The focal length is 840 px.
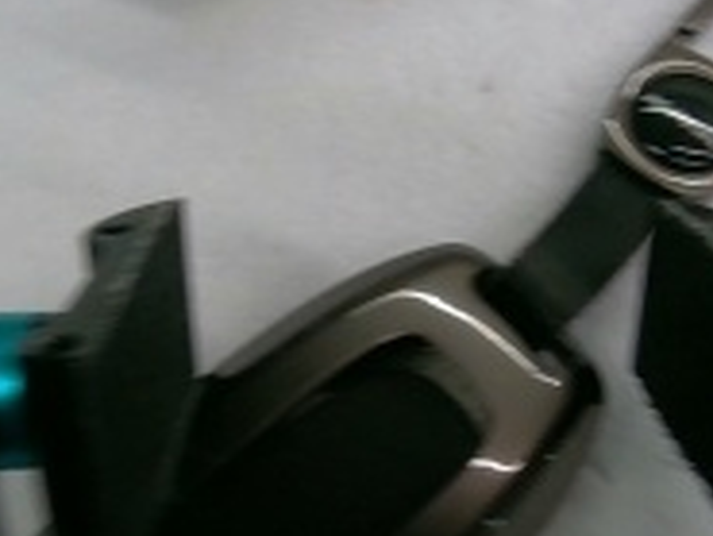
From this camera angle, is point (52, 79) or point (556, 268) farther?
point (52, 79)

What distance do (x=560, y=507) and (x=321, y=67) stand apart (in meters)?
0.073

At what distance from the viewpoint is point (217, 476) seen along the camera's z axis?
0.291 feet

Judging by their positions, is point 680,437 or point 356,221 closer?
point 680,437

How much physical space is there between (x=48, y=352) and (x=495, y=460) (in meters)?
0.047

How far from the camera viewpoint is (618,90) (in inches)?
4.90

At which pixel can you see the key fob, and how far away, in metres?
(344, 499), 0.087 metres

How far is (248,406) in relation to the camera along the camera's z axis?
91 millimetres

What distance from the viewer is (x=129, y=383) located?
3.03 inches

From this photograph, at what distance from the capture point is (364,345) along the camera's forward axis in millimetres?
92

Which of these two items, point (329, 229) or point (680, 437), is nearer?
point (680, 437)

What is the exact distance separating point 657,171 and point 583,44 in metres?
0.032

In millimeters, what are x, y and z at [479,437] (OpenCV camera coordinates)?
(13, 18, 90)

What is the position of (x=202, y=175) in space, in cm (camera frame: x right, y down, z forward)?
(-2.3, -1.4, 12.6)

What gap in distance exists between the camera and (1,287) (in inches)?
4.81

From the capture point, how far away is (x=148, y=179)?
12.6 centimetres

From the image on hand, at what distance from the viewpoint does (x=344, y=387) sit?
0.092 metres

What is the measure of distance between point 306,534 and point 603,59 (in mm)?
84
